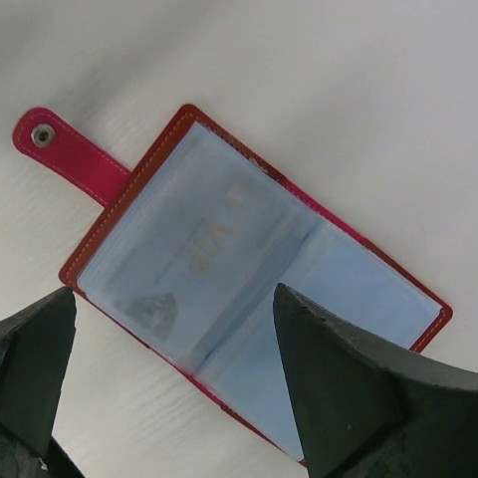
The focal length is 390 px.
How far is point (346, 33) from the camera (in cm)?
17.2
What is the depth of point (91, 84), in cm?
18.2
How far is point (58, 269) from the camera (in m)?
0.192
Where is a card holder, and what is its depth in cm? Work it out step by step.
Pixel: (183, 259)
Edges: (188, 377), (321, 206)
Size in pixels = sqrt((321 - 188)^2 + (377 - 206)^2) = 217 px
Physical size: about 10.1 cm
Distance from the camera = focal length * physical size / size in pixels = 390 * 10.1 / 217 = 18.2 cm
